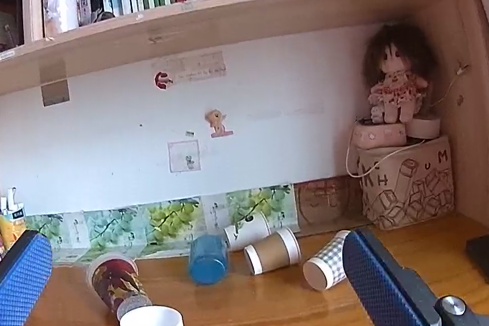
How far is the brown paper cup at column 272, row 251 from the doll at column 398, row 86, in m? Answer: roughly 0.417 m
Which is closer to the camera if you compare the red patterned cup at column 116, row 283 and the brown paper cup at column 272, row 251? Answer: The red patterned cup is closer to the camera.
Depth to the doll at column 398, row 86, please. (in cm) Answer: Looks like 63.5 cm.
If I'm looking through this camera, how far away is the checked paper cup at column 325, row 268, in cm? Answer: That's 44.7 cm.
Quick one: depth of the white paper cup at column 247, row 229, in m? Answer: Around 0.683 m.
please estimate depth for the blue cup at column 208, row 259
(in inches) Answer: It's roughly 21.8 in from the lens.
